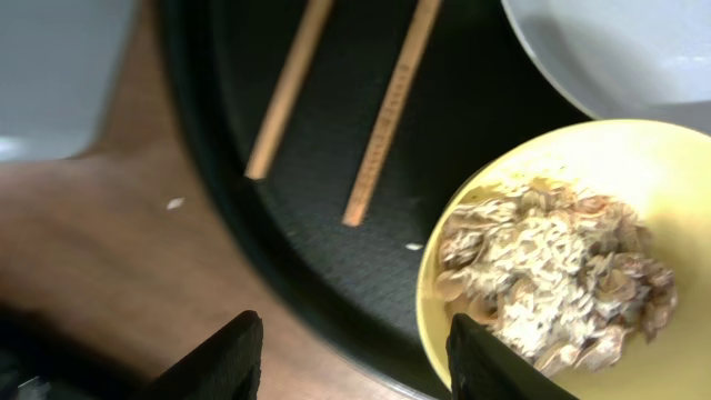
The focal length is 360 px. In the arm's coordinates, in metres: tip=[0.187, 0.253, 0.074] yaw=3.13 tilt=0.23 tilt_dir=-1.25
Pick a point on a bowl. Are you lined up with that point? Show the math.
Bowl: at (618, 51)
Spot straight below the gripper: (366, 236)
Gap right in the image ~ 0.101 m
Gap up in the image ~ 0.083 m
Image right, in the arm's axes = (cos(yaw), sin(yaw)) = (cos(3.13), sin(3.13)) = (-1.000, 0.012)
Image up, in the arm's axes = (-sin(yaw), cos(yaw)) = (-0.012, -1.000)
Move = gap right * image right + gap up * image up = 0.101 * (-1.000, 0.012) + 0.083 * (-0.012, -1.000) = (-0.102, -0.082) m
Target = tip + move = (0.187, 0.253) + (-0.102, -0.082) = (0.085, 0.171) m
Length of the move = sqrt((-0.102)**2 + (-0.082)**2) = 0.131 m
Lined up (within 0.02 m)? 0.131 >= 0.02, so no
